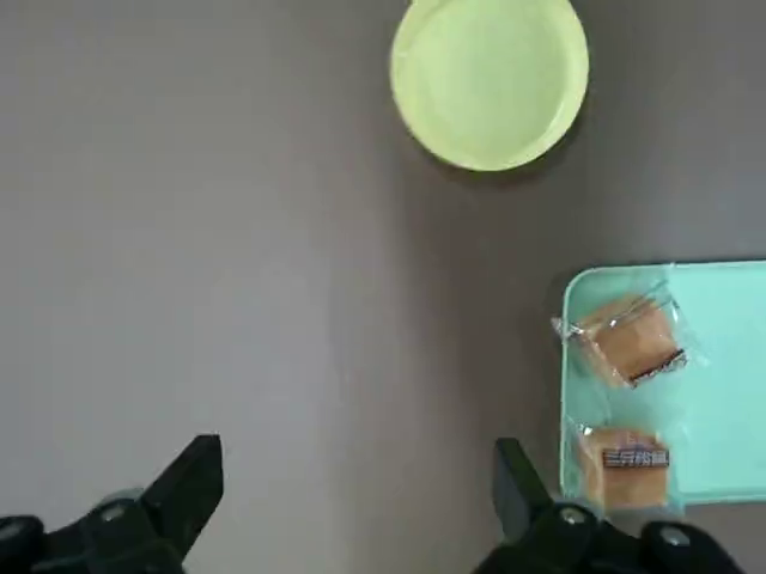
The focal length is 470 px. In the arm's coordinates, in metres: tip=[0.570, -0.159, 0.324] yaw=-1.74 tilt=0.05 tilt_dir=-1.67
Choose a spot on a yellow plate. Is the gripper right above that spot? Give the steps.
Yellow plate: at (490, 79)
Going straight down, the gripper lands at: (366, 304)
Offset right in the picture ≈ 0.122 m
Offset up in the picture ≈ 0.219 m
Picture right, in the arm's axes = (cos(yaw), sin(yaw)) = (cos(-1.74), sin(-1.74)) = (-0.168, -0.986)
Picture up, in the arm's axes = (-sin(yaw), cos(yaw)) = (0.986, -0.168)
Move = offset right × picture right + offset up × picture up = 0.122 × (-0.168, -0.986) + 0.219 × (0.986, -0.168) = (0.195, -0.157) m
Goal = tip + move = (0.570, -0.159) + (0.195, -0.157) = (0.765, -0.316) m
Distance to move = √(0.195² + (-0.157)²) = 0.250 m
Lined up (within 0.02 m)? 0.250 ≥ 0.02, so no
